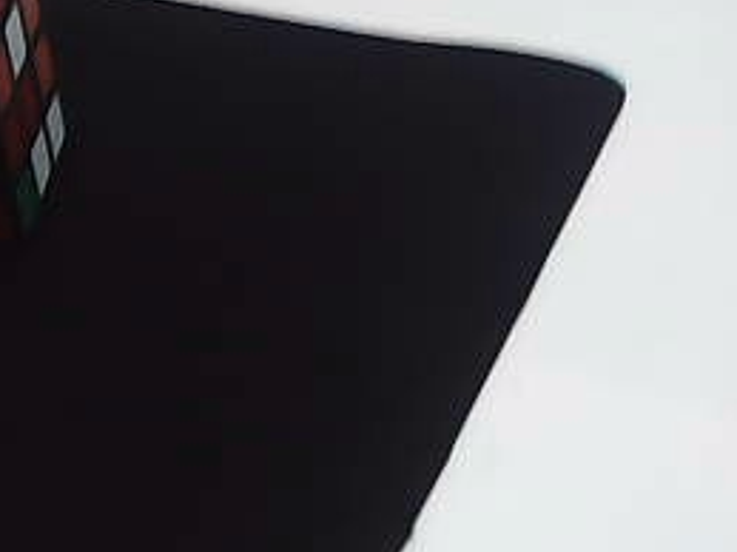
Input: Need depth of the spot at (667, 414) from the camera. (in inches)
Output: Its depth is about 12.0 inches.
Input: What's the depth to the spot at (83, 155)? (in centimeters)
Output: That's 39.1 centimeters.
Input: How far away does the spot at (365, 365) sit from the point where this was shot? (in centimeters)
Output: The depth is 31.6 centimeters.
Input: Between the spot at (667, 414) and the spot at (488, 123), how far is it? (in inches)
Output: 5.0 inches
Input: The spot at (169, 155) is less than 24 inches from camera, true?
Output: yes
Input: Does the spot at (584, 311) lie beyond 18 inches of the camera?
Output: no
